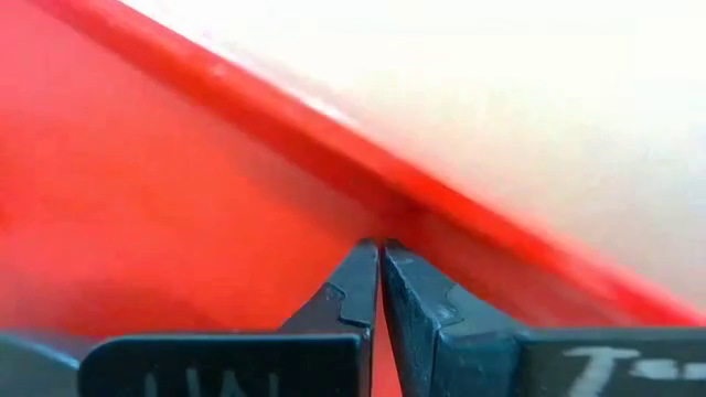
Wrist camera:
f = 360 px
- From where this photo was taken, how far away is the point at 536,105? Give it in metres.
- 0.108m.
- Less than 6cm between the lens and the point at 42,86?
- No.
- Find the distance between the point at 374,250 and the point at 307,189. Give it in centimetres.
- 3.9cm.
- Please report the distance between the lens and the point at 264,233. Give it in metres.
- 0.124m.
